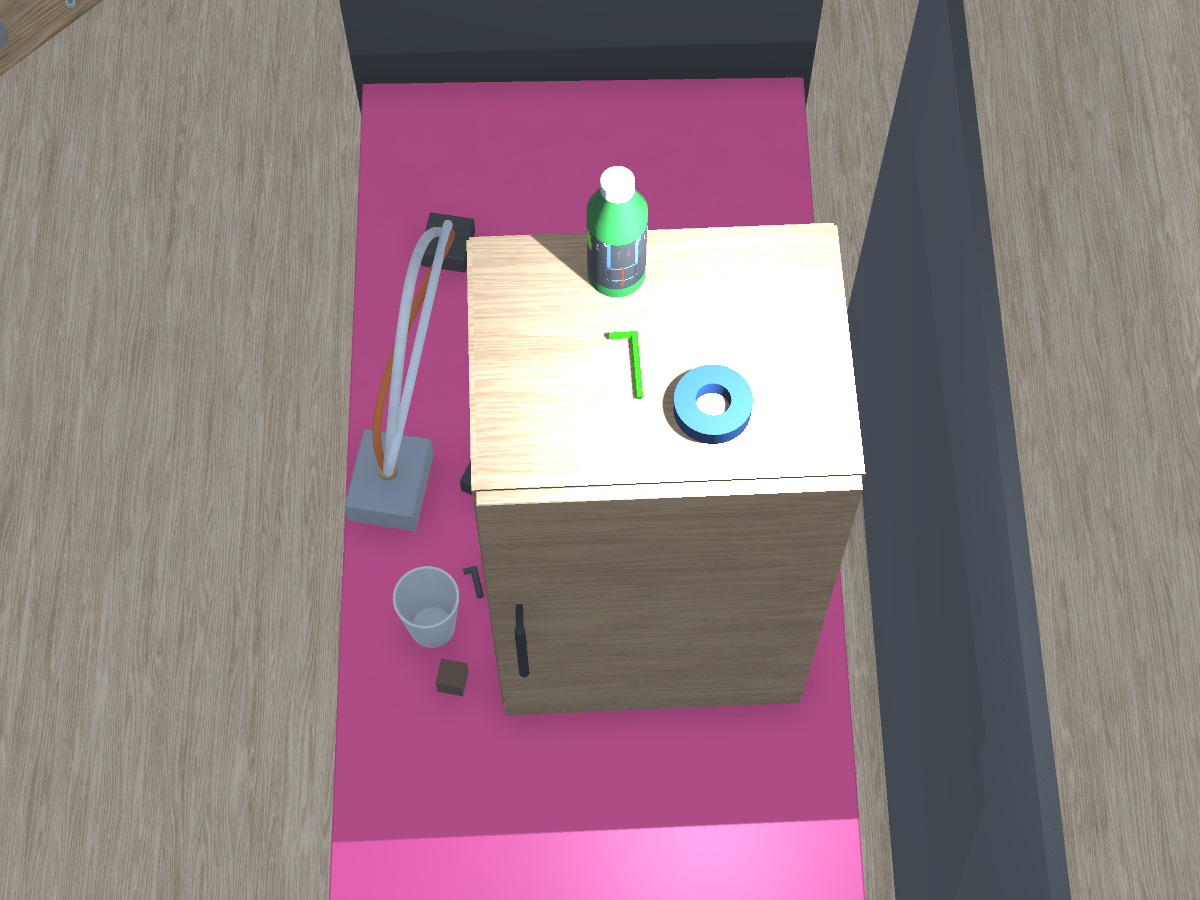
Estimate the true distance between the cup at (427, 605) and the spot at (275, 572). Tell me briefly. Approximately 0.83 metres.
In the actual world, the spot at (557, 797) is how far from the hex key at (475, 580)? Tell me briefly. About 0.28 metres, straight-line.
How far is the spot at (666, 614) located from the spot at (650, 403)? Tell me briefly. I get 0.31 metres.
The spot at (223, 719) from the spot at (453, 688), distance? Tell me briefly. 0.84 metres
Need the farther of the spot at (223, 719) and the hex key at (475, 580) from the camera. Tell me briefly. That would be the spot at (223, 719).
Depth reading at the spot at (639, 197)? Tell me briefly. About 1.72 metres from the camera.
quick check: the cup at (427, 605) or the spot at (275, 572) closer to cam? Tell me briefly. The cup at (427, 605) is in front.
